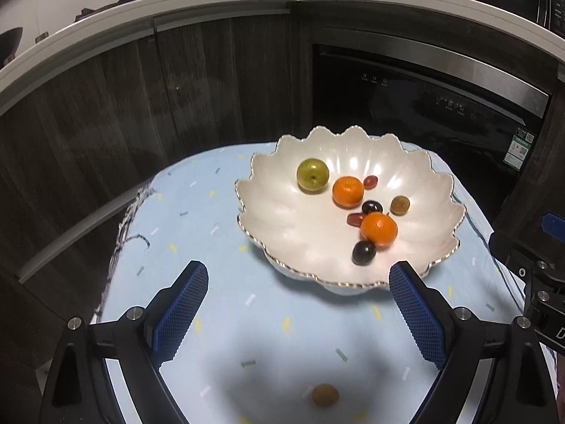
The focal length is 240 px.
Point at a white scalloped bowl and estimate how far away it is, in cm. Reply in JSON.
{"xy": [302, 231], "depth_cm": 31.3}
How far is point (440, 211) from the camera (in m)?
0.283
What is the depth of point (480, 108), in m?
0.357
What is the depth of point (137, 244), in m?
0.292
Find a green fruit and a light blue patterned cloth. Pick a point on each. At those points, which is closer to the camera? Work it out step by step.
Green fruit: pixel (313, 174), depth ≈ 34.4 cm
Light blue patterned cloth: pixel (267, 337), depth ≈ 21.5 cm
Comparison: 21.5 < 34.4
Closer to the camera: light blue patterned cloth
